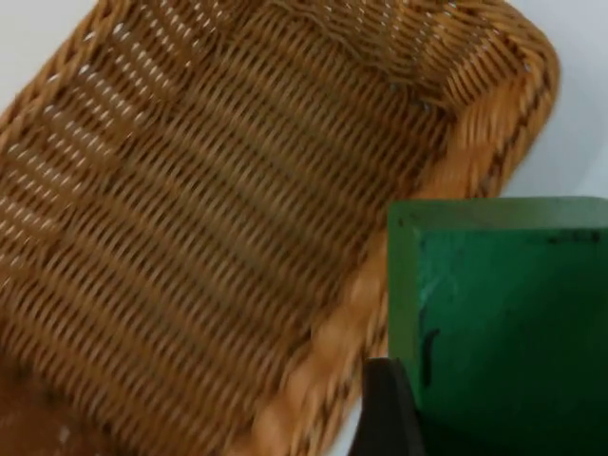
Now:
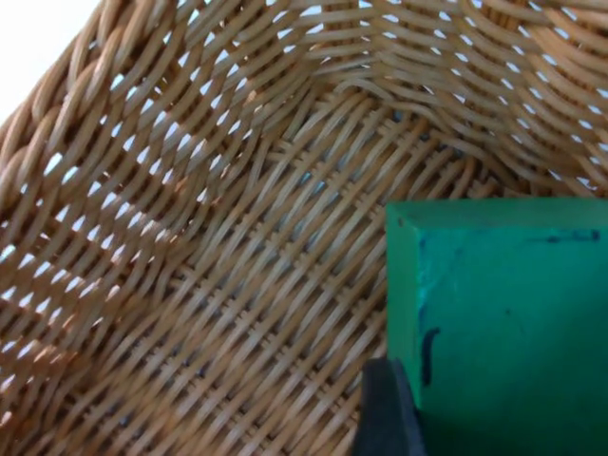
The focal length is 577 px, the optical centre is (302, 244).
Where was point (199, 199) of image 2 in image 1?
[186, 65]
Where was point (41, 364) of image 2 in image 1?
[100, 154]
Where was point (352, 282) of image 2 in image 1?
[275, 110]
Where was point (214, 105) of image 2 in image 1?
[195, 8]
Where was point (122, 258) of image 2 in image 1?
[145, 94]
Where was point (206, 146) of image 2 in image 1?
[191, 32]
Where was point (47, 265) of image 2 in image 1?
[110, 89]
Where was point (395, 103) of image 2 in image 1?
[295, 12]
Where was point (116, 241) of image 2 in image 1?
[143, 83]
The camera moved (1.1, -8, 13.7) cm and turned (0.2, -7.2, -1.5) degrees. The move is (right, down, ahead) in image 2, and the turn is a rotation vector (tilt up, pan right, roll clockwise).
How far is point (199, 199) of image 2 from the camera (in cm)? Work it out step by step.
Same point in image 1: (186, 65)
Lens distortion: small
With the camera's turn undone = (186, 65) rotated by (-0.2, 7.2, 1.5) degrees = (265, 68)
Disparity in y = 68 − 199 = -131 px
Pixels from centre = 68 − 244 = -176 px
Depth = (focal length × move down − pixels from centre × move ahead) ÷ disparity = (577 × (-8) − (-176) × 13.7) ÷ (-131) = (-4616 − (-2411.2)) ÷ (-131) = -2204.8 ÷ (-131) = 16.8 cm
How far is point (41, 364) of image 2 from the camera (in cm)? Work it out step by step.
Same point in image 1: (100, 154)
Lens distortion: small
With the camera's turn undone = (100, 154) rotated by (-0.2, 7.2, 1.5) degrees = (181, 155)
Disparity in y = 155 − 364 = -209 px
Pixels from centre = 155 − 244 = -89 px
Depth = (focal length × move down − pixels from centre × move ahead) ÷ disparity = (577 × (-8) − (-89) × 13.7) ÷ (-209) = (-4616 − (-1219.3)) ÷ (-209) = -3396.7 ÷ (-209) = 16.3 cm
